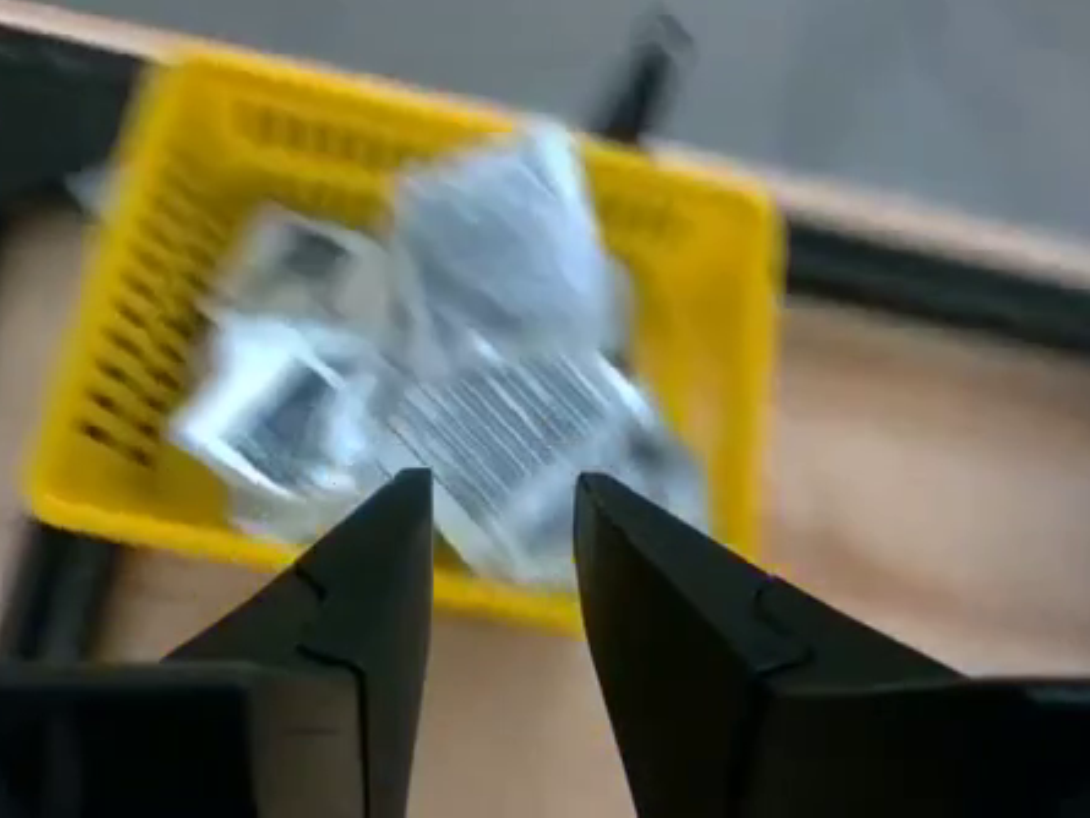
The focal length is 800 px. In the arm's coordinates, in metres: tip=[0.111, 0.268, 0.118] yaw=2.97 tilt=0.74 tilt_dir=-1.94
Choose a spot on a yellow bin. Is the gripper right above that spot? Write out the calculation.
Yellow bin: at (143, 282)
Spot straight below the gripper: (438, 580)
Offset right in the picture ≈ -0.069 m
Offset up in the picture ≈ 0.068 m
Picture right, in the arm's axes = (cos(yaw), sin(yaw)) = (cos(2.97), sin(2.97)) = (-0.985, 0.171)
Picture up, in the arm's axes = (-sin(yaw), cos(yaw)) = (-0.171, -0.985)
Move = offset right × picture right + offset up × picture up = -0.069 × (-0.985, 0.171) + 0.068 × (-0.171, -0.985) = (0.056, -0.079) m
Target = tip + move = (0.111, 0.268) + (0.056, -0.079) = (0.167, 0.189) m
Length of the move = √(0.056² + (-0.079)²) = 0.097 m
Lined up (within 0.02 m)? 0.097 ≥ 0.02, so no
